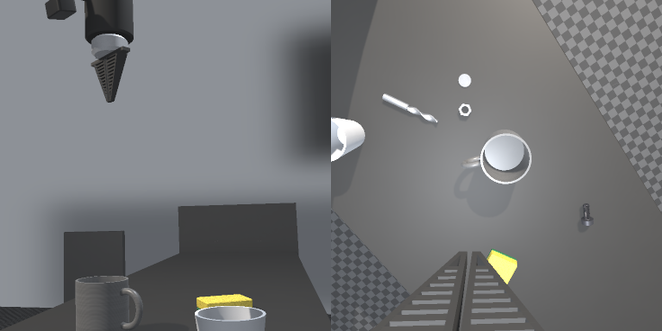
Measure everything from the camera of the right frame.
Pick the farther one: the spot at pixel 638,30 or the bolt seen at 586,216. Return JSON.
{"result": "spot at pixel 638,30"}
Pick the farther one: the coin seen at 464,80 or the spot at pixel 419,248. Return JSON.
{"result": "spot at pixel 419,248"}
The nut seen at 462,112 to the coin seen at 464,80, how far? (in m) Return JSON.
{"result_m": 0.055}
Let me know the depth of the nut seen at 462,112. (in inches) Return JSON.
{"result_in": 17.5}
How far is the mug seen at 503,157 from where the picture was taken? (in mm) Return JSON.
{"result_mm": 467}
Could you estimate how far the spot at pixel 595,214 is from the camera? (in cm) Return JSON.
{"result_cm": 49.5}
